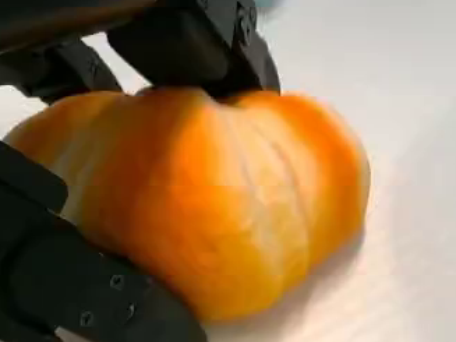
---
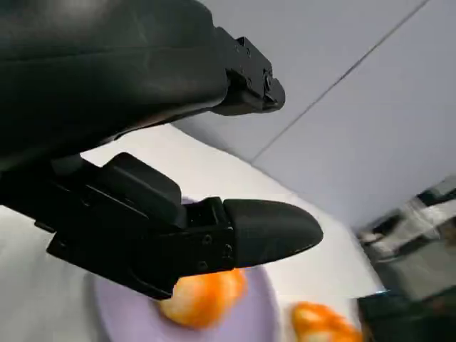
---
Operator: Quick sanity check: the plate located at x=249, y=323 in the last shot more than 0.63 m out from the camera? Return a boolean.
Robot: False
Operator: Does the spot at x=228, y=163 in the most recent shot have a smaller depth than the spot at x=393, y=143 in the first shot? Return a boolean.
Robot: False
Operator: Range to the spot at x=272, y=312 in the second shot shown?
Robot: 0.291 m
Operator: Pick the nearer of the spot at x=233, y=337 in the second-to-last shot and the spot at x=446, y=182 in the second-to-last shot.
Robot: The spot at x=233, y=337 in the second-to-last shot
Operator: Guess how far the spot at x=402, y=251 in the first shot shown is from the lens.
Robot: 0.166 m
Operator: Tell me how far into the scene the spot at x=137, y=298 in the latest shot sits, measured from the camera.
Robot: 0.222 m
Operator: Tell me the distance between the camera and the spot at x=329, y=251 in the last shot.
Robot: 0.493 m
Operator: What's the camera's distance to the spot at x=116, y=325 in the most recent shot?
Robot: 0.197 m
